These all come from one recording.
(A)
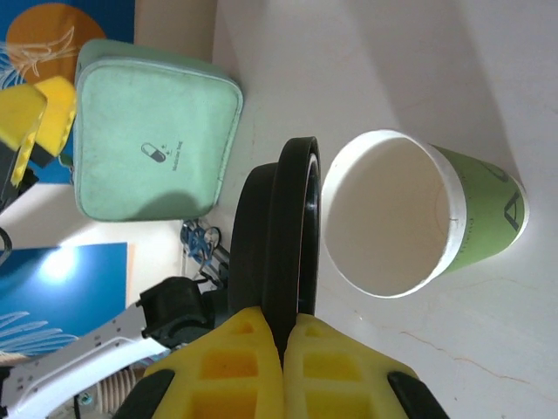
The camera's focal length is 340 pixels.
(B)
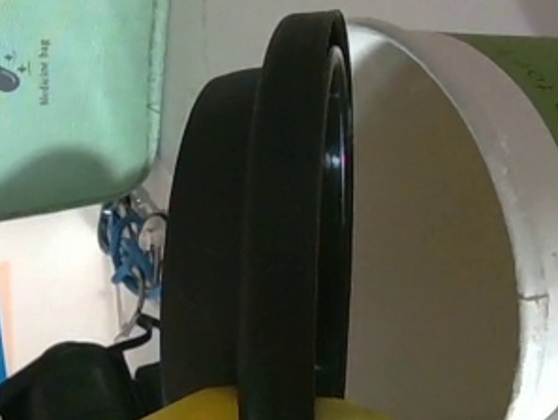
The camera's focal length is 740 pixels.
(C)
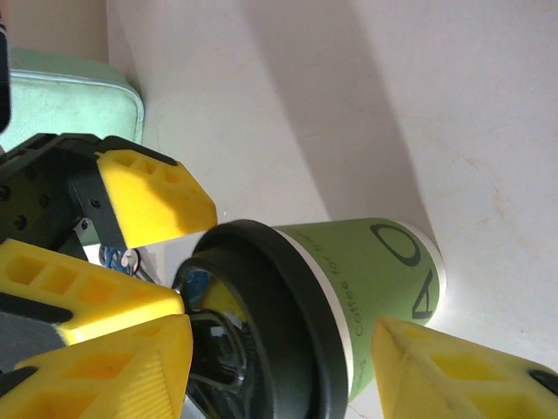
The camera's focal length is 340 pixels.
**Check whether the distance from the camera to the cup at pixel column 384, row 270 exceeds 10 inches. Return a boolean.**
false

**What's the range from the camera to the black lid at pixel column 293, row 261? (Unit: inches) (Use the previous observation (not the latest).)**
3.2 inches

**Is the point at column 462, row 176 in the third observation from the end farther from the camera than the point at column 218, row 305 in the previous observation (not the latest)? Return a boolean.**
true

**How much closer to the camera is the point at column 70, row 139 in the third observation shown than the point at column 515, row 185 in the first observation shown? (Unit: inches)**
1.3 inches

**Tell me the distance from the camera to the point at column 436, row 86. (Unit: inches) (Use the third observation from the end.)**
10.4 inches

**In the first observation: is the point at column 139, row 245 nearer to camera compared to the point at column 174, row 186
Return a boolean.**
false

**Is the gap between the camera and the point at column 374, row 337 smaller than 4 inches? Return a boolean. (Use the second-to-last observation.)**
false

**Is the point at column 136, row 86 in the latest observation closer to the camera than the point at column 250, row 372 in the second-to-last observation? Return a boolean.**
false

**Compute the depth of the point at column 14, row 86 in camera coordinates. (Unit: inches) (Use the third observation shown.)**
13.8 inches

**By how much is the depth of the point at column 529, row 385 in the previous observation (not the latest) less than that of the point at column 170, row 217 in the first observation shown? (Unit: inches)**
19.0 inches

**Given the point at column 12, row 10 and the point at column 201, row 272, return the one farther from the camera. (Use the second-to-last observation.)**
the point at column 12, row 10

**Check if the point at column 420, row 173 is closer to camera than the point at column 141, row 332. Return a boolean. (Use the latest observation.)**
false

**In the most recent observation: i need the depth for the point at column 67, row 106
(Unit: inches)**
15.4 inches

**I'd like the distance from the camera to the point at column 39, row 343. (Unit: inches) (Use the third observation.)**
4.1 inches

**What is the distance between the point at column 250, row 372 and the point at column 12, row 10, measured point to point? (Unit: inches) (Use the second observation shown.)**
17.4 inches

